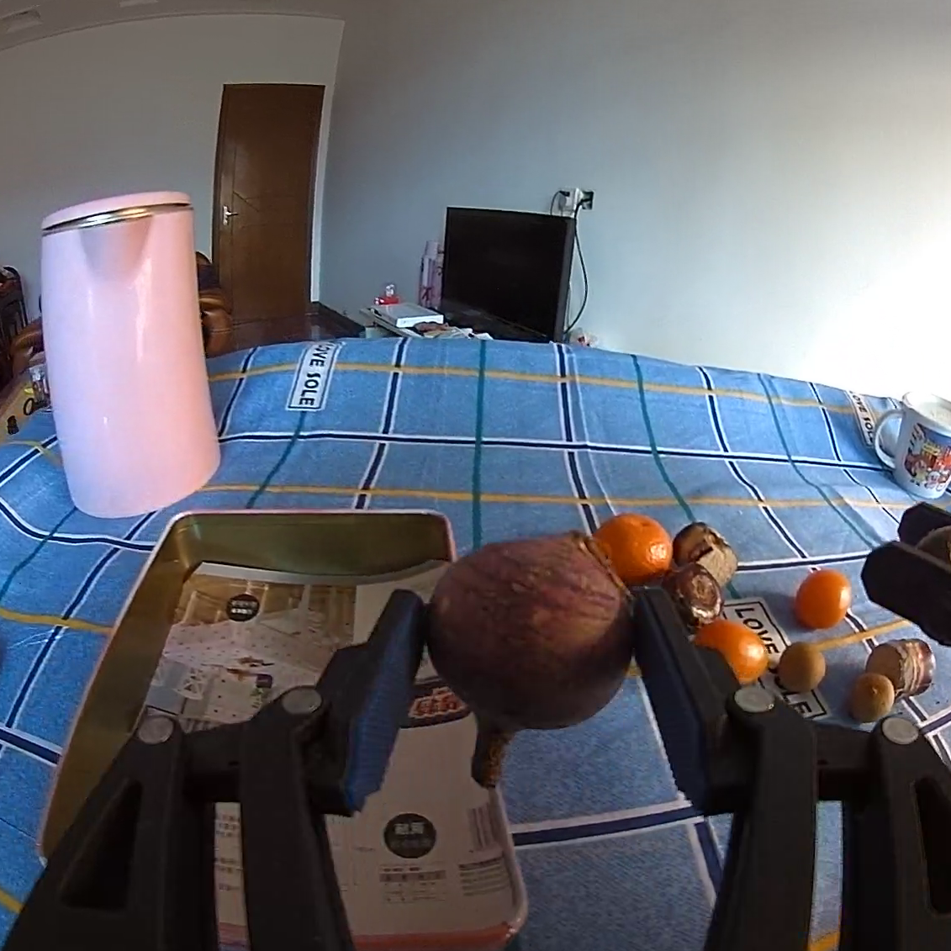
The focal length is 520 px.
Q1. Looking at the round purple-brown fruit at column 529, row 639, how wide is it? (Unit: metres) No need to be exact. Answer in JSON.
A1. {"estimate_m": 0.05}

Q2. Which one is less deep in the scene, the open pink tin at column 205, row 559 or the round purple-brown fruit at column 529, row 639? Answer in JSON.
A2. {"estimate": "round purple-brown fruit"}

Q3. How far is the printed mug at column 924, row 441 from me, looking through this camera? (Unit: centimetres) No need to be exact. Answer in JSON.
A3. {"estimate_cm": 43}

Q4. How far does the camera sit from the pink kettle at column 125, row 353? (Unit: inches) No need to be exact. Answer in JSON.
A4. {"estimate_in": 10}

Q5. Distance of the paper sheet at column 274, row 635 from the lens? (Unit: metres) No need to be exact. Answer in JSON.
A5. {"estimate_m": 0.22}

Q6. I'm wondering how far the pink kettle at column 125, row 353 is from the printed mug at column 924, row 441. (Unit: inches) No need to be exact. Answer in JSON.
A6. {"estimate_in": 28}

